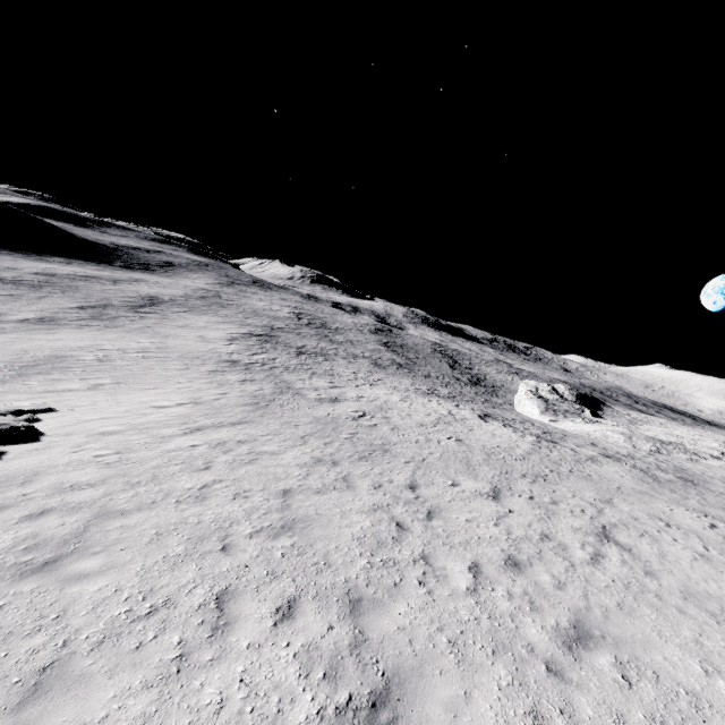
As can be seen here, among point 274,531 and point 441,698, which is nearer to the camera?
point 441,698

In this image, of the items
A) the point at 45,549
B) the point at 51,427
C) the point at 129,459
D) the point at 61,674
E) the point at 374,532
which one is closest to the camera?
the point at 61,674

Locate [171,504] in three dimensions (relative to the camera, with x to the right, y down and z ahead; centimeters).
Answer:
(-451, 336, 857)

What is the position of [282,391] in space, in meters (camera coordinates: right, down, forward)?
(-5.58, 2.02, 25.33)

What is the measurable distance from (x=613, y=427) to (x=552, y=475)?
28790 millimetres

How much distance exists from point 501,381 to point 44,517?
254ft

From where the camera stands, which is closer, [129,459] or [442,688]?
[442,688]

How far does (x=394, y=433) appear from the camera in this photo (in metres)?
18.6

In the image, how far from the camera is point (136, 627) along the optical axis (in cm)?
523

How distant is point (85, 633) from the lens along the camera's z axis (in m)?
5.03

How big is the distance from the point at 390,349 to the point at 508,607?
6746 cm

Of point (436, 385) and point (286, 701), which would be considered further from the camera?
point (436, 385)

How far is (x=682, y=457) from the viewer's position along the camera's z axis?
33.5 m

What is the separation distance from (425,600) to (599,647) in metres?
2.91

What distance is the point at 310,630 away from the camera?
5.51 metres

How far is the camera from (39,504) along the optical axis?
7992 millimetres

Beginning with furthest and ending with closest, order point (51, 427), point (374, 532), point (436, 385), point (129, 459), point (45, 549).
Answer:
point (436, 385)
point (51, 427)
point (129, 459)
point (374, 532)
point (45, 549)

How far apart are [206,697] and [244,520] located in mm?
3985

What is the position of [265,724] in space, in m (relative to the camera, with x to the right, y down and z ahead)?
(-1.11, 4.16, 4.16)

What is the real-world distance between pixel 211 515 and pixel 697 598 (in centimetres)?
1093

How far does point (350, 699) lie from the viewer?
455cm

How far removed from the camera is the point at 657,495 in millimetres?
15602

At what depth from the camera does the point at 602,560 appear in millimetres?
8984
